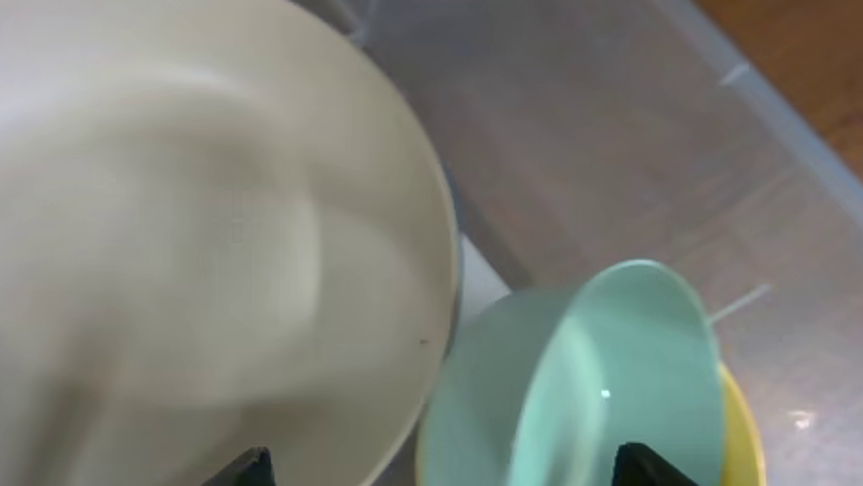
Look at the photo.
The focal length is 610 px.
Q: Which half of the photo should I crop off to keep the part of the white bowl near (157,277), right or left?
A: right
Q: Which way must the camera pan, right or left, for the yellow bowl near (742,479) to leave the frame without ever passing the middle?
A: left
Q: In photo terms, if a rope tied to the white bowl near (157,277) is pulled rightwards, does the white bowl near (157,277) move away from the centre or toward the centre?
A: toward the centre
